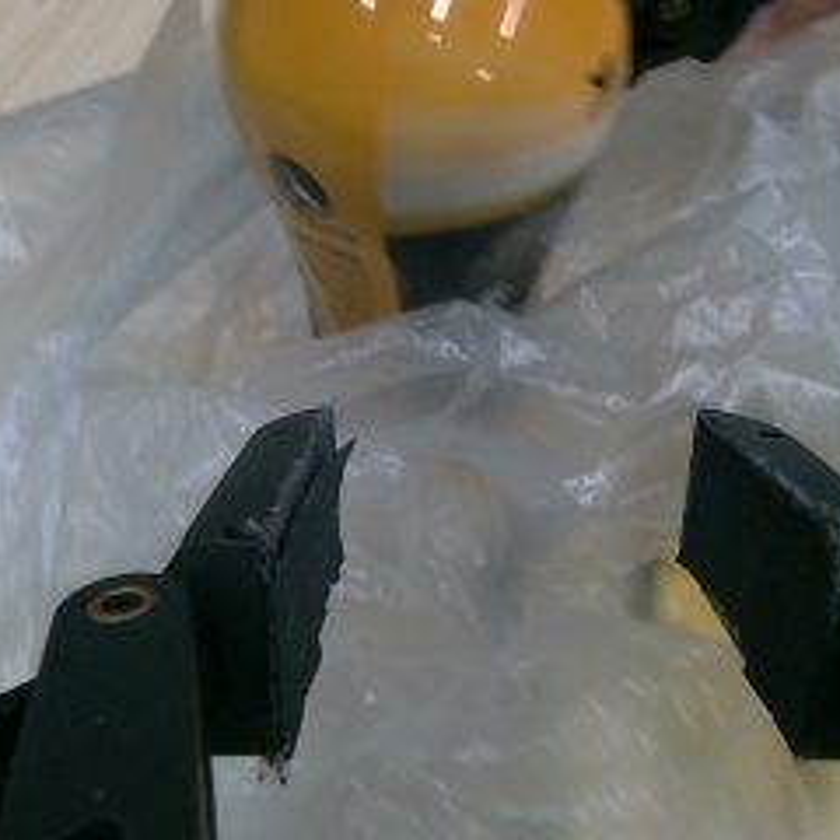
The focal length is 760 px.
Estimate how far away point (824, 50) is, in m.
0.275
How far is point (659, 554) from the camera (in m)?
0.198
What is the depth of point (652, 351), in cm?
21.7
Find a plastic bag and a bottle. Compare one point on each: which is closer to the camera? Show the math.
Plastic bag: pixel (8, 323), depth: about 22.5 cm
Bottle: pixel (425, 110), depth: about 9.4 cm
Compare the depths: 9.4 < 22.5
Closer: bottle
